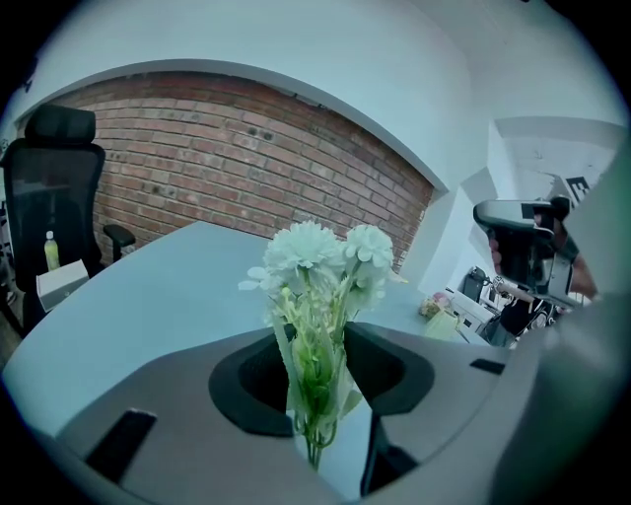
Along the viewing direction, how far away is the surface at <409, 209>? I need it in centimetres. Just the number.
86.6
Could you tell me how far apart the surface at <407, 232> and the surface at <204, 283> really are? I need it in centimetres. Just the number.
109.0
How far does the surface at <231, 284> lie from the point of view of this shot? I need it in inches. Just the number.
11.7
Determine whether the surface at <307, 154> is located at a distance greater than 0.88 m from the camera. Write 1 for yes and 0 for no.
0
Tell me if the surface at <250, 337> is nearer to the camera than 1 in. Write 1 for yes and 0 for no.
0
